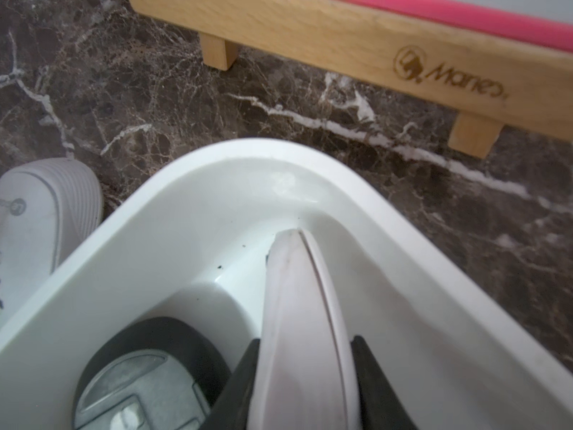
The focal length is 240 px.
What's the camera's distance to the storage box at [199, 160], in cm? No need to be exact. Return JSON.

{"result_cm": 8}

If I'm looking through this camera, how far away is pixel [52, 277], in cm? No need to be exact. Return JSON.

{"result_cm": 8}

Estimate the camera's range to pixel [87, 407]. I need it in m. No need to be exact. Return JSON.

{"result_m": 0.09}

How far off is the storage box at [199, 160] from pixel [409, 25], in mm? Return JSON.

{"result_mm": 79}

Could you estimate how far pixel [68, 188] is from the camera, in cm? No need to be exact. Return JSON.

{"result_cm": 14}

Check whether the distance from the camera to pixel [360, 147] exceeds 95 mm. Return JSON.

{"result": true}

